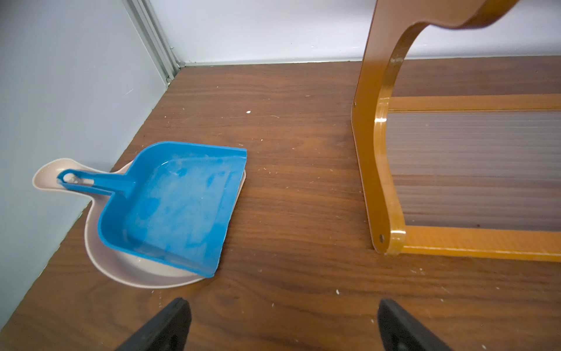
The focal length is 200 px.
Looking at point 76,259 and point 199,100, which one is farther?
point 199,100

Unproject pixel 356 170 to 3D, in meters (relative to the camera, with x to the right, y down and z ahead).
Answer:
(0.086, -0.018, 0.222)

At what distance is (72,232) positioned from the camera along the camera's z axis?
0.679 feet

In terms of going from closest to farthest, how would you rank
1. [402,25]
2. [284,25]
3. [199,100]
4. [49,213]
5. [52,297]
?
[402,25], [52,297], [49,213], [199,100], [284,25]

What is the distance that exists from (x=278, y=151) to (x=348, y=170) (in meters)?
0.087

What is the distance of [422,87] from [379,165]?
226mm

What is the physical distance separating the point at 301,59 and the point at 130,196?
37.8 centimetres

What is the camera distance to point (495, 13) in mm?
77

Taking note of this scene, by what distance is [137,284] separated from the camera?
0.523 ft

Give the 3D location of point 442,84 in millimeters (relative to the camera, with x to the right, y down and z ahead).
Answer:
(248, -149, 302)

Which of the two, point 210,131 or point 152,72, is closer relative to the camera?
point 210,131

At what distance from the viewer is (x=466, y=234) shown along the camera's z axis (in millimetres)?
157

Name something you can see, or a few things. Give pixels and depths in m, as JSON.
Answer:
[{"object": "pale round pan", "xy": [137, 273], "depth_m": 0.172}, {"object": "blue plastic dustpan", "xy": [172, 206], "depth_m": 0.208}]

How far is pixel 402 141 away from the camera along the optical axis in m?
0.236

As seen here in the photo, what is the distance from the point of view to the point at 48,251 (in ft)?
0.661

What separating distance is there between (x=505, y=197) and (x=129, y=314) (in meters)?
0.349

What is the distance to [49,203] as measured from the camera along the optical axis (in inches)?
9.18

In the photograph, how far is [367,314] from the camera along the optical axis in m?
0.148
